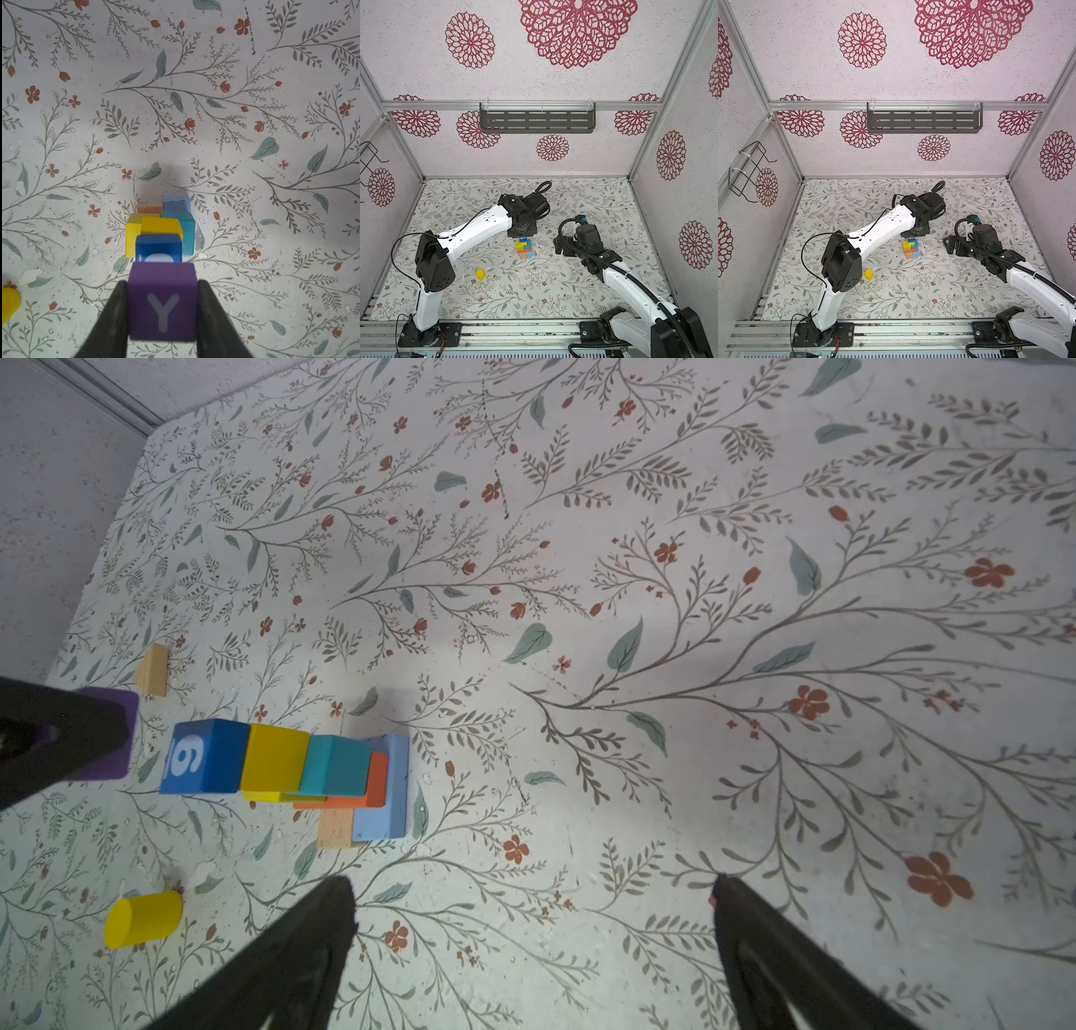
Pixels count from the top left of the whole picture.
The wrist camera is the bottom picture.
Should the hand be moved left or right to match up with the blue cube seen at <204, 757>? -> left
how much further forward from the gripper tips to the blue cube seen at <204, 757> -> approximately 6.9cm
